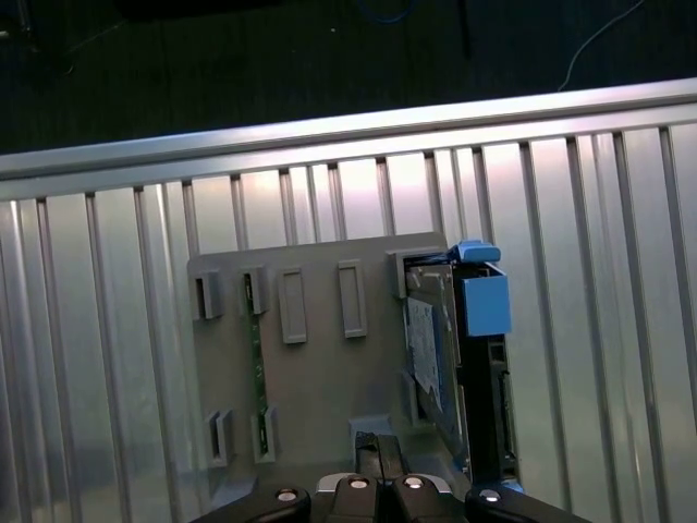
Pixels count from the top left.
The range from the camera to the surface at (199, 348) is thirty-four centimetres.
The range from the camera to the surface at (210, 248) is thirty-five centimetres.
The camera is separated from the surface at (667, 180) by thirty-six centimetres.
